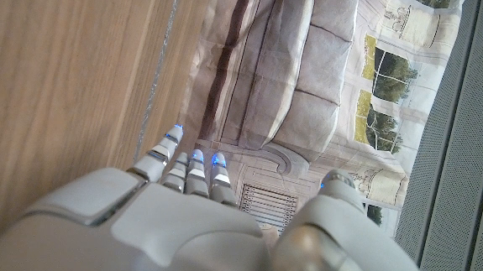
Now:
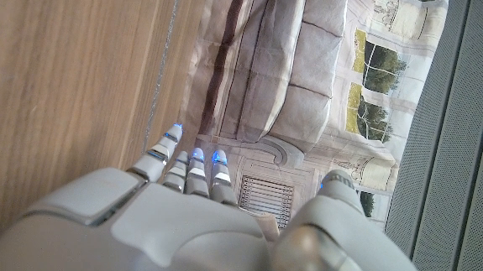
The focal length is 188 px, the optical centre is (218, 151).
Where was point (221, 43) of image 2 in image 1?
[224, 44]
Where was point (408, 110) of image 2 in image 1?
[419, 120]
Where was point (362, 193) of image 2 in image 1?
[370, 206]
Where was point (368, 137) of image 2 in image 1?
[377, 147]
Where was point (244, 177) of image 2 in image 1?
[245, 186]
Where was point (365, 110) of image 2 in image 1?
[374, 119]
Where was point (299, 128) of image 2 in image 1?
[305, 136]
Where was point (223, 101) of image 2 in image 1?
[225, 105]
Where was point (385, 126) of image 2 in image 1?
[395, 136]
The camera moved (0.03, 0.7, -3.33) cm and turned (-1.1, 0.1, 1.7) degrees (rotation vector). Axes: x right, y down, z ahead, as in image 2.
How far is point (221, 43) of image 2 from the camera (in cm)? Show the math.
In image 1: (224, 44)
Lens distortion: small, but non-square pixels can throw off triangulation
Estimated depth ≈ 60.3 cm
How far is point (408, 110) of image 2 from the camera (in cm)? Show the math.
In image 1: (419, 120)
Lens distortion: small
Corrected for the turn = (419, 120) rotated by (1.1, -0.1, -1.7) degrees = (418, 110)
Disparity in x = 418 − 408 = 10 px
Pixels from centre = 418 − 218 = 200 px
Depth = (focal length × move right − pixels from centre × move ahead) / disparity = (188 × 0.03 − 200 × (-3.33)) / 10 = (5.64 − (-666)) / 10 = 671.64 / 10 = 67.2 cm
